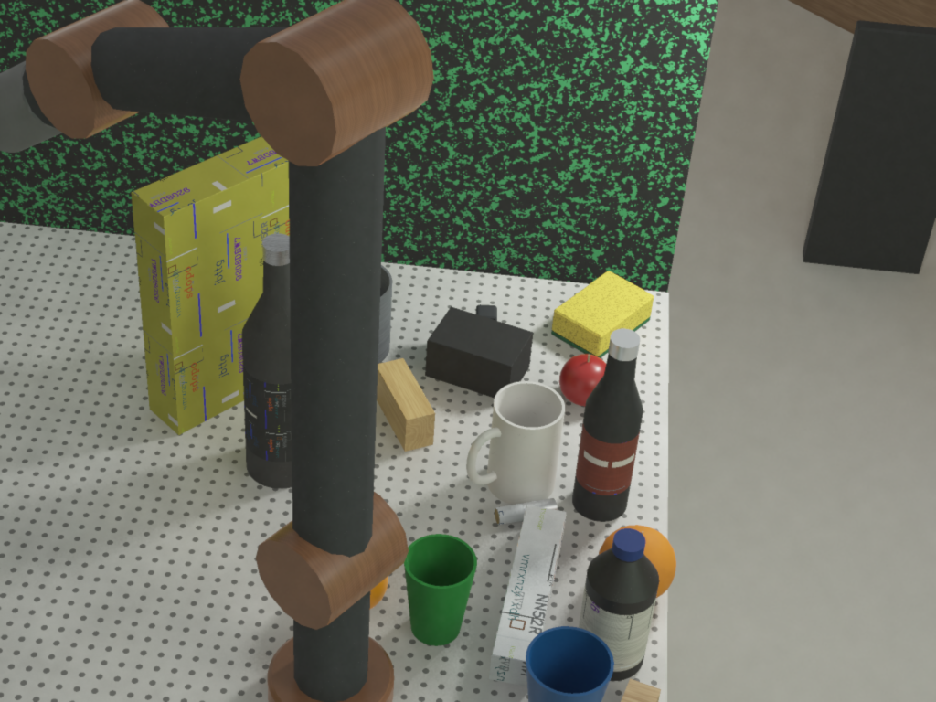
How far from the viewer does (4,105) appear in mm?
1482

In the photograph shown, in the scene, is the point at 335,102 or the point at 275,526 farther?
the point at 275,526

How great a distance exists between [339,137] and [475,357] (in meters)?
0.810

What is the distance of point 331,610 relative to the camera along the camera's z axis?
141.9 centimetres

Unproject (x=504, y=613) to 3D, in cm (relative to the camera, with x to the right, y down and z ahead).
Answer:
(3.5, 25.7, 164.1)

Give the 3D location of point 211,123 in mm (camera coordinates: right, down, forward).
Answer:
(-328, -290, 2148)

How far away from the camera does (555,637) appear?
5.119 ft

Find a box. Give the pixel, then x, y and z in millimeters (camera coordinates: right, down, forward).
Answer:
[477, 352], at (11, 2, 1910)

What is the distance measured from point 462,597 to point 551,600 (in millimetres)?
134

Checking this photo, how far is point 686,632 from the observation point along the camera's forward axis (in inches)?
106.45

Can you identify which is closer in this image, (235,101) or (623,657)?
(235,101)

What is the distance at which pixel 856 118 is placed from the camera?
3250mm

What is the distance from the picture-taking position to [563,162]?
2136 millimetres

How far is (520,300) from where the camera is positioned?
81.76 inches

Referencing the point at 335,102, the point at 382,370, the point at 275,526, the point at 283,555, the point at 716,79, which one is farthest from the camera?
the point at 716,79

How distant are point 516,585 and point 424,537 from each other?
0.366 feet

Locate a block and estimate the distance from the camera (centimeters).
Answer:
[405,405], 184.6 centimeters

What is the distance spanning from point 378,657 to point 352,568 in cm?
19.6

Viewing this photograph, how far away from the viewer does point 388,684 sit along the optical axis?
157.0 cm
